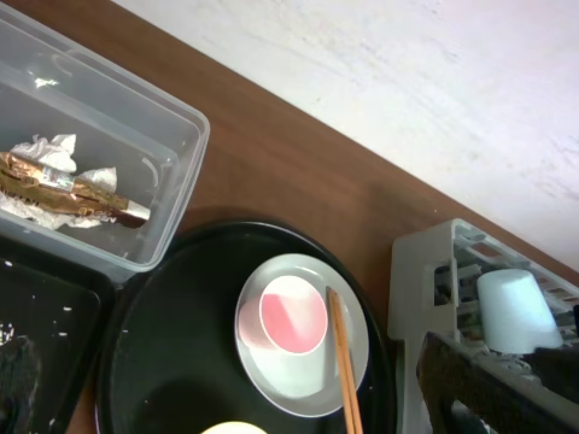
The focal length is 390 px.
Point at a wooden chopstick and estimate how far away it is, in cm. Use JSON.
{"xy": [348, 377], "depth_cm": 46.2}
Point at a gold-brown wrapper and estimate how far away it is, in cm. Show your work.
Pixel: (29, 181)
Edges: (48, 210), (62, 171)
Apparent span = sqrt((62 - 48)**2 + (210 - 171)**2) = 41 px
True span ~ 4.1 cm
Depth = focal length * true span / apparent span = 390 * 4.1 / 41 = 39.0 cm
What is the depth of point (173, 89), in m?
0.547
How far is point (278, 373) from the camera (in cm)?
45.3
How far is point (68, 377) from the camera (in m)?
0.362
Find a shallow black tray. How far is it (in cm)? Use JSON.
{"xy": [176, 387], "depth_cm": 40.6}
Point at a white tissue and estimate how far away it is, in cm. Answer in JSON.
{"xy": [47, 152], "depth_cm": 38.0}
